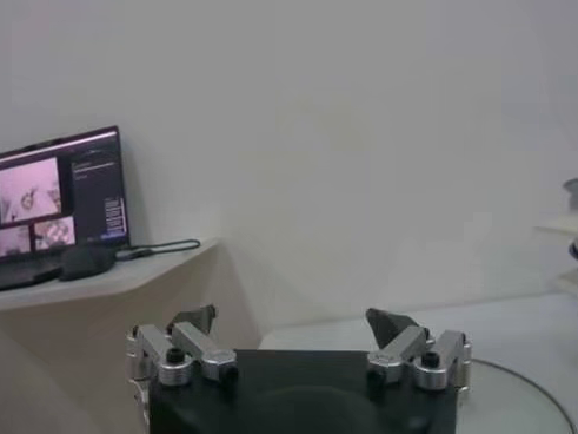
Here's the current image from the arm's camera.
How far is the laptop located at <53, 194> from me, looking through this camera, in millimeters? About 794 millimeters
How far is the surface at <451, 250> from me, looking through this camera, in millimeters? About 715 millimeters
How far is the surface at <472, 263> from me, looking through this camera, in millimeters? About 711 millimeters
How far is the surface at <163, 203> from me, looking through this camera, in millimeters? About 806 millimeters
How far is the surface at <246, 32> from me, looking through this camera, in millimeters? About 741 millimeters
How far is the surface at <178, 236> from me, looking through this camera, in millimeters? About 808 millimeters
